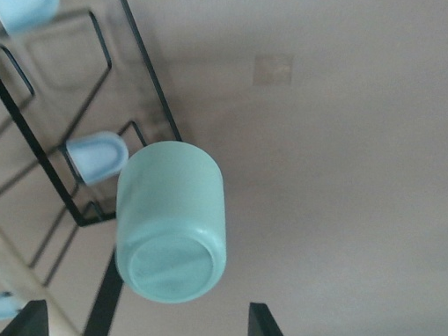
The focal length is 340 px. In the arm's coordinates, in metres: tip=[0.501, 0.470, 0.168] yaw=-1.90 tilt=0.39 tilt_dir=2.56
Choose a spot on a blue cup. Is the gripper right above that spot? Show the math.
Blue cup: pixel (170, 193)
Spot straight below the gripper: (158, 273)
Offset right in the image ≈ 0.005 m
Offset up in the image ≈ 0.039 m
Image right, in the arm's axes = (cos(yaw), sin(yaw)) = (cos(-1.90), sin(-1.90)) = (-0.323, -0.946)
Image up, in the arm's axes = (-sin(yaw), cos(yaw)) = (0.946, -0.323)
Move = offset right × image right + offset up × image up = 0.005 × (-0.323, -0.946) + 0.039 × (0.946, -0.323) = (0.035, -0.017) m
New position = tip + move = (0.501, 0.470) + (0.035, -0.017) = (0.536, 0.453) m
Distance to move = √(0.035² + (-0.017)²) = 0.039 m
Lined up (within 0.02 m)? 0.039 ≥ 0.02, so no
